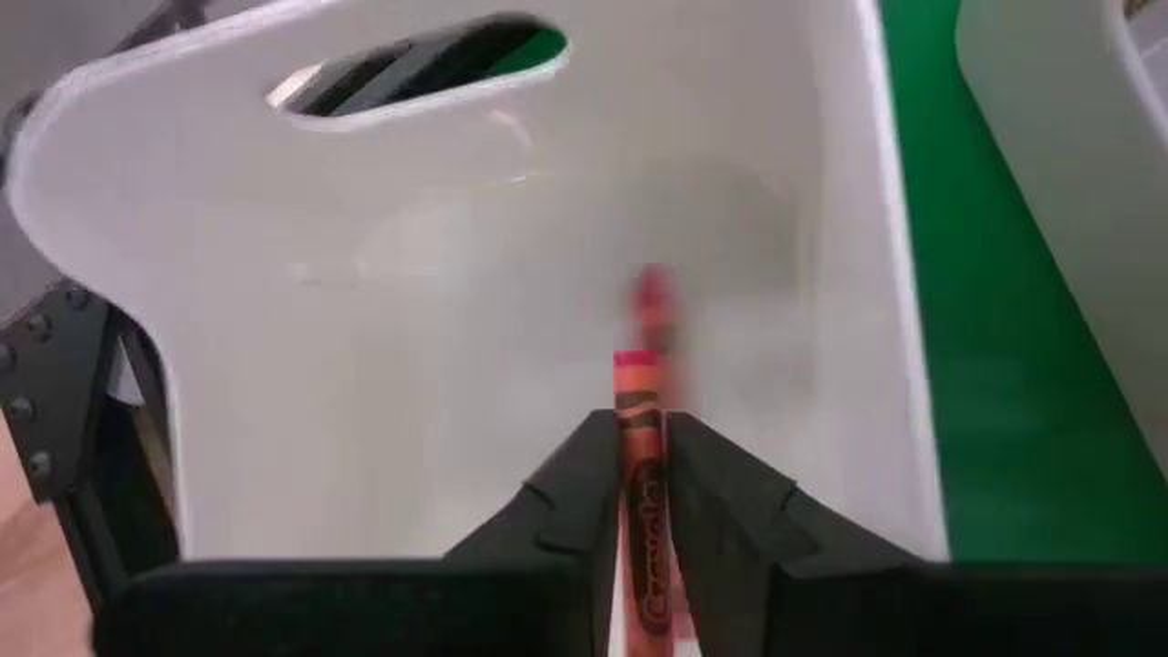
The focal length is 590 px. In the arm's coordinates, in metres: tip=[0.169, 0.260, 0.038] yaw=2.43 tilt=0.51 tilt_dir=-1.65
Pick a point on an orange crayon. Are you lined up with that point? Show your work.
Orange crayon: at (634, 373)
Going straight down, the gripper lands at: (679, 419)
Offset right in the picture: about 0.002 m
Offset up in the picture: about 0.012 m
Picture right, in the arm's axes = (cos(yaw), sin(yaw)) = (cos(2.43), sin(2.43)) = (-0.757, 0.653)
Picture up, in the arm's axes = (-sin(yaw), cos(yaw)) = (-0.653, -0.757)
Move = offset right * picture right + offset up * picture up = 0.002 * (-0.757, 0.653) + 0.012 * (-0.653, -0.757) = (-0.009, -0.008) m
New position = tip + move = (0.169, 0.260) + (-0.009, -0.008) = (0.160, 0.252) m
Distance to move = sqrt((-0.009)^2 + (-0.008)^2) = 0.012 m
Lined up (within 0.02 m)? 0.012 < 0.02, so yes
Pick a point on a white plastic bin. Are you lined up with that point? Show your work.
White plastic bin: at (387, 395)
Going straight down, the gripper lands at: (679, 419)
Offset right in the picture: about -0.076 m
Offset up in the picture: about 0.006 m
Picture right, in the arm's axes = (cos(yaw), sin(yaw)) = (cos(2.43), sin(2.43)) = (-0.757, 0.653)
Picture up, in the arm's axes = (-sin(yaw), cos(yaw)) = (-0.653, -0.757)
Move = offset right * picture right + offset up * picture up = -0.076 * (-0.757, 0.653) + 0.006 * (-0.653, -0.757) = (0.054, -0.054) m
New position = tip + move = (0.169, 0.260) + (0.054, -0.054) = (0.223, 0.206) m
Distance to move = sqrt(0.054^2 + (-0.054)^2) = 0.076 m
Lined up (within 0.02 m)? 0.076 >= 0.02, so no
